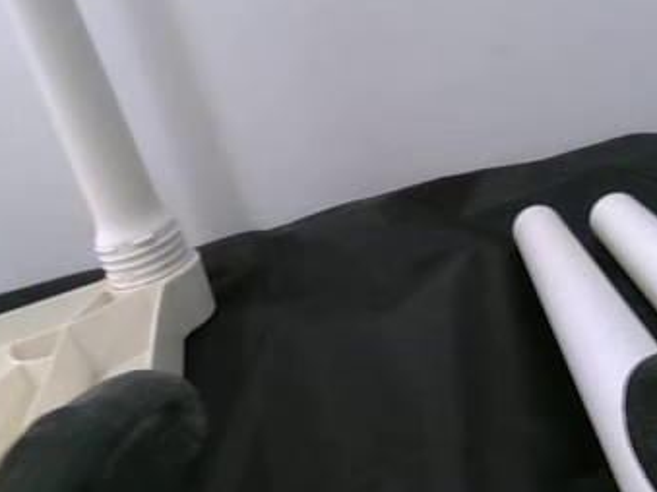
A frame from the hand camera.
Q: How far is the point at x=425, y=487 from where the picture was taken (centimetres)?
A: 27.1cm
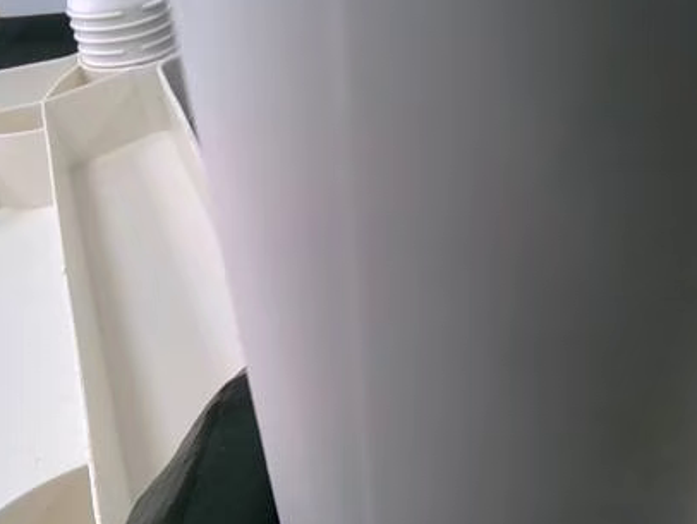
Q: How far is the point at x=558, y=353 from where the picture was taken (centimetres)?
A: 4.8cm
